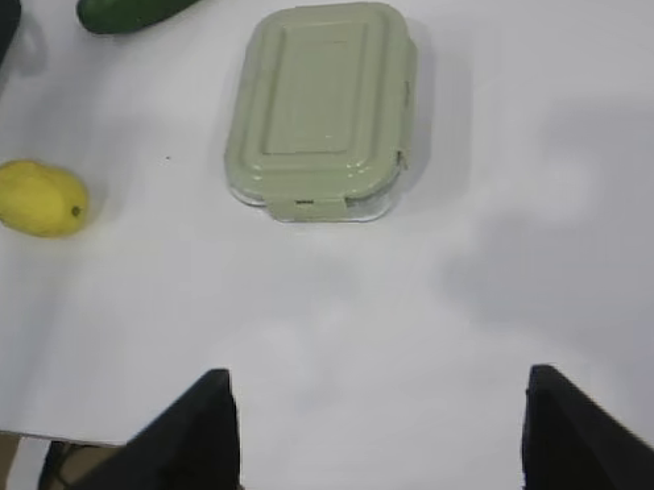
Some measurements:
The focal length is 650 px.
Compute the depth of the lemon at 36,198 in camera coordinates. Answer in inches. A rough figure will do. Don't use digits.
Sixteen inches.
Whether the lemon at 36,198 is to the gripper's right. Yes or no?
No.
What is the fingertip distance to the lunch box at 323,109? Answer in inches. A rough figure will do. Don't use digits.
Eleven inches.
